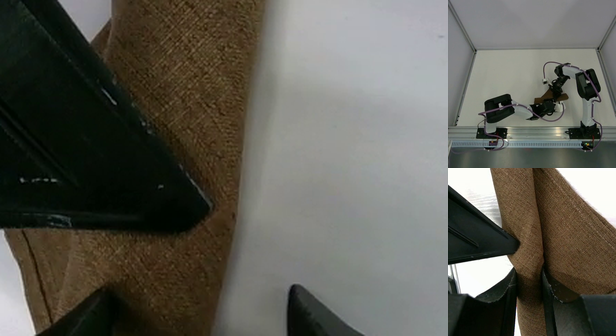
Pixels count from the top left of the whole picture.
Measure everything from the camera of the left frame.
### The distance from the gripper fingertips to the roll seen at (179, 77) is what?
6.1 cm

